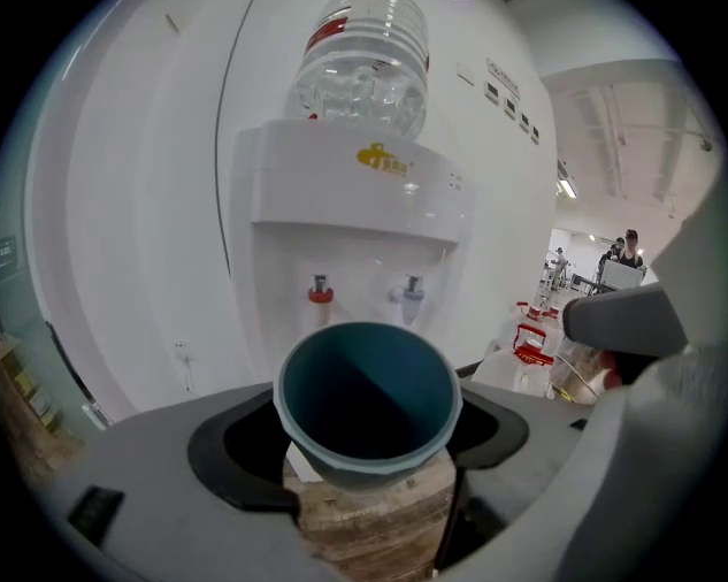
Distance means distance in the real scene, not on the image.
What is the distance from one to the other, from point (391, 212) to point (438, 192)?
0.229 feet

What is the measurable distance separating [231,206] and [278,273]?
0.087 metres

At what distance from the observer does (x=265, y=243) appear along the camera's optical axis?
0.540ft

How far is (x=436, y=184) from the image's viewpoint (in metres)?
0.180

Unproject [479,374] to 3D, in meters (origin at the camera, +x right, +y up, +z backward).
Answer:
(0.410, -0.298, -0.515)

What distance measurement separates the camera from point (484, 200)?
0.557 metres

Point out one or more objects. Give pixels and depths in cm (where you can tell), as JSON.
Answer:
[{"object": "red tap", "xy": [320, 293], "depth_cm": 17.0}, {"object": "teal cup", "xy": [367, 400]}, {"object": "grey tap", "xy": [411, 295], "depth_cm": 20.5}, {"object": "white water dispenser", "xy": [353, 216]}]

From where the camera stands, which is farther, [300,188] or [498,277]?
[498,277]

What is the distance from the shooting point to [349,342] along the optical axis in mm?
98

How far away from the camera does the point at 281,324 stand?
0.700 ft

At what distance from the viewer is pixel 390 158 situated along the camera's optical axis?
156mm

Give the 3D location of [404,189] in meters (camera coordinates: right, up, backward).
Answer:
(0.044, 0.112, -0.172)

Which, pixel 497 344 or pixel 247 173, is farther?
pixel 497 344

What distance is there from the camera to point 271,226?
0.518 ft

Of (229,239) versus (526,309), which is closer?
(229,239)

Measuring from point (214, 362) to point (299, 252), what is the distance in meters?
0.388

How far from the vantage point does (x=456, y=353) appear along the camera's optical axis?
79.2 centimetres

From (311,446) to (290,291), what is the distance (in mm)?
191
